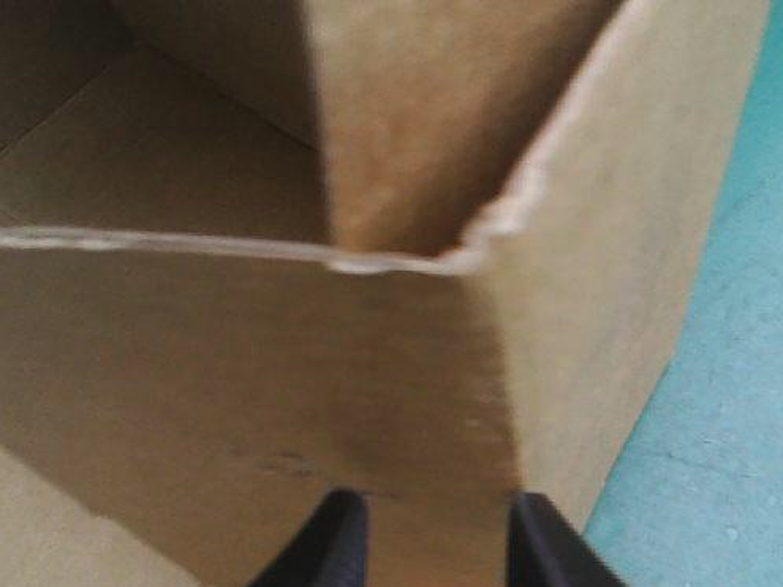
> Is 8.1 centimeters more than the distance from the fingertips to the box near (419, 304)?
Yes.
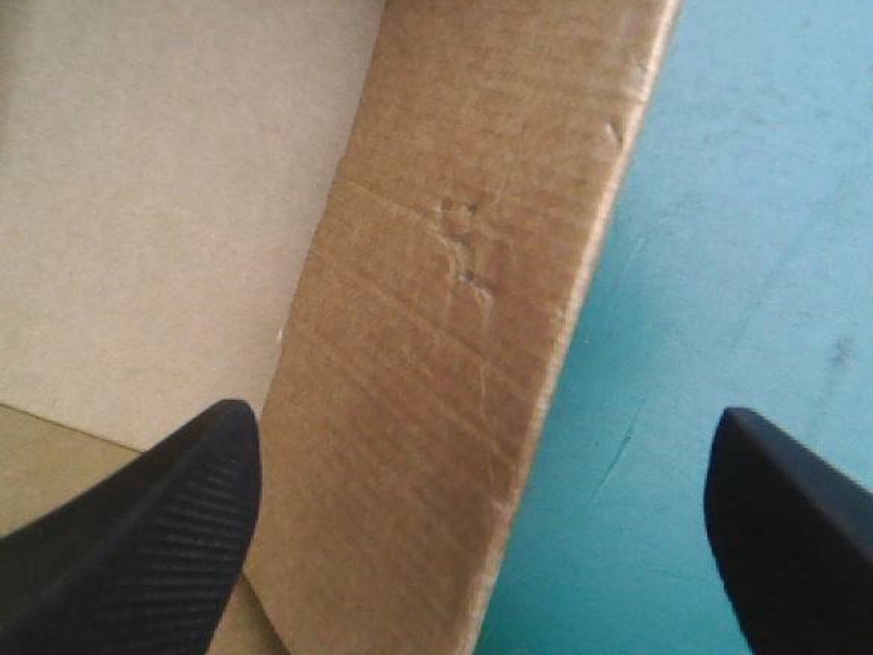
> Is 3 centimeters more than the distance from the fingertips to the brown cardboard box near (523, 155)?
No.
